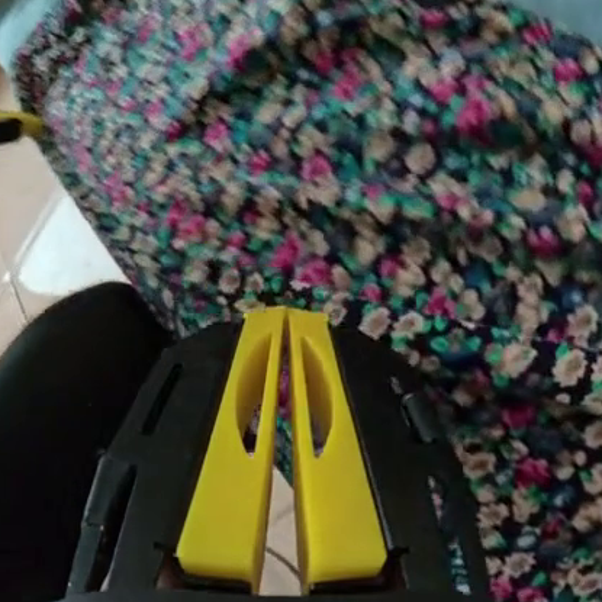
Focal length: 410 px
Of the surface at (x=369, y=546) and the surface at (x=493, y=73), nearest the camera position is the surface at (x=369, y=546).
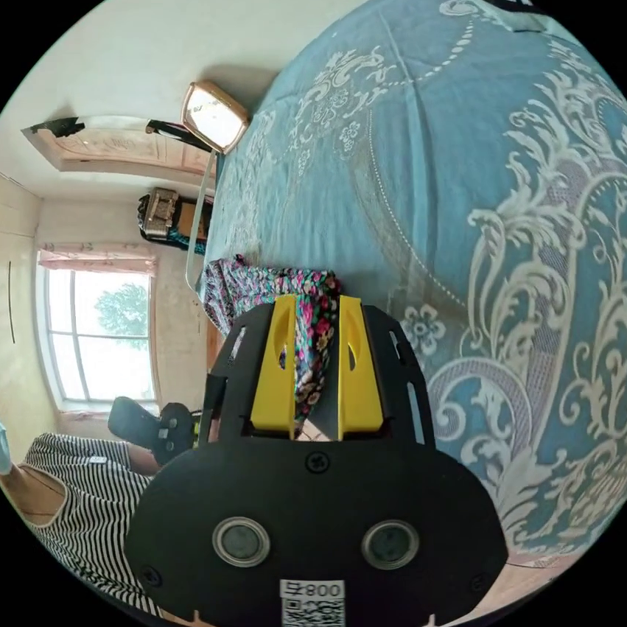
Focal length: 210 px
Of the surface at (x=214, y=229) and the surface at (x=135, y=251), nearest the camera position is the surface at (x=214, y=229).
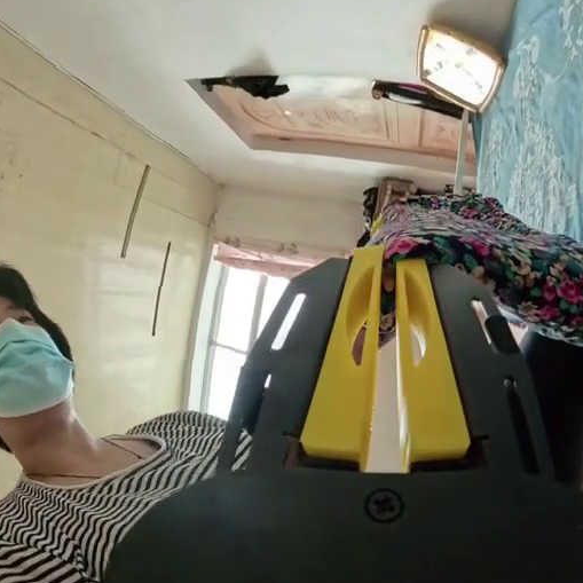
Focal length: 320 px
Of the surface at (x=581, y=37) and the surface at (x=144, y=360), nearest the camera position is the surface at (x=581, y=37).
